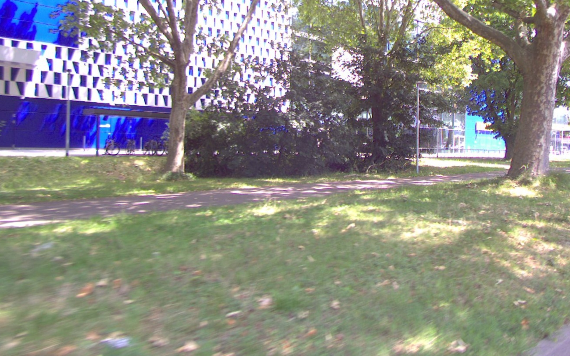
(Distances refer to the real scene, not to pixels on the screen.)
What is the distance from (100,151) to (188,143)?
8.28 meters

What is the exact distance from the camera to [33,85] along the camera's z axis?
1051 inches

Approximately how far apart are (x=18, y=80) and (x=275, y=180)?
17990 millimetres

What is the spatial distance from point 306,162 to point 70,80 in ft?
55.1

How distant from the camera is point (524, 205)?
809 cm

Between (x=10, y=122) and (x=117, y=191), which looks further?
(x=10, y=122)

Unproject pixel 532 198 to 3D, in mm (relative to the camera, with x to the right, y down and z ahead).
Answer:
(5263, 424, 8964)

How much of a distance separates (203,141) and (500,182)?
49.1 feet

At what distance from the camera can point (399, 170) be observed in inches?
863

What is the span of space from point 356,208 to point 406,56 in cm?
1862

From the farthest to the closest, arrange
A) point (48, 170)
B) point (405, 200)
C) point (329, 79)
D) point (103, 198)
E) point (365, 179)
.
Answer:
point (329, 79) → point (48, 170) → point (365, 179) → point (103, 198) → point (405, 200)

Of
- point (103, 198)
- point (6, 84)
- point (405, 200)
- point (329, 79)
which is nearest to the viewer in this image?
point (405, 200)

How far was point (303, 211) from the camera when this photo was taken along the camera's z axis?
8105mm

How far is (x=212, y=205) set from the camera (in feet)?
31.2

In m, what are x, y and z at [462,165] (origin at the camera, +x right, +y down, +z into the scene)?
(11.51, -0.73, 27.51)

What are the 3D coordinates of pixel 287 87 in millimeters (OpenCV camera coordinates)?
(117, -4004, 19877)

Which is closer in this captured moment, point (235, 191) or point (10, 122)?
point (235, 191)

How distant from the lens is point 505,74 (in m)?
34.5

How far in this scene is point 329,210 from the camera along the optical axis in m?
7.91

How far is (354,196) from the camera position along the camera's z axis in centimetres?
1068

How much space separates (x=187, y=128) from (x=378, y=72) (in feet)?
34.1

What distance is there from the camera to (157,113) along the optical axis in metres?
25.2

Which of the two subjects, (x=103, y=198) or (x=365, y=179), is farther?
(x=365, y=179)
